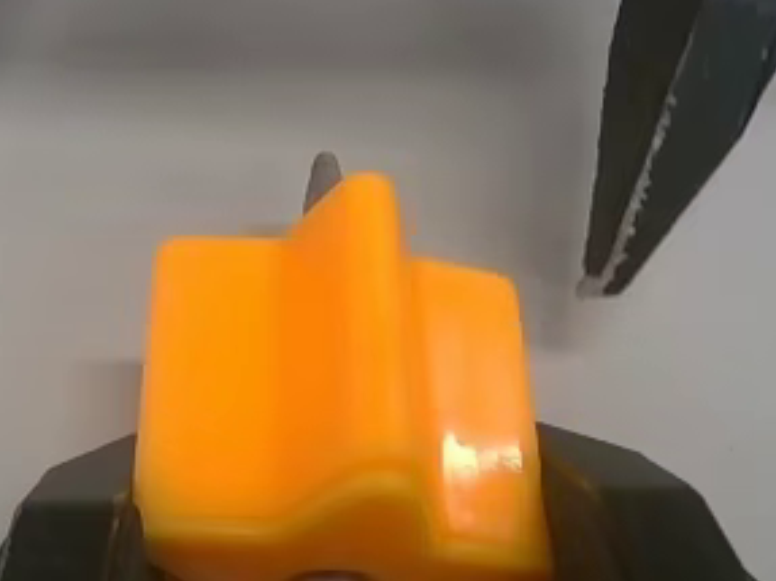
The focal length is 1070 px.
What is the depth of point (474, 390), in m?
0.085
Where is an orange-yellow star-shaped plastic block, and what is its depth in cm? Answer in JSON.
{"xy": [336, 398], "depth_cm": 7.8}
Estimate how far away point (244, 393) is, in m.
0.084
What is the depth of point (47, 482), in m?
0.082
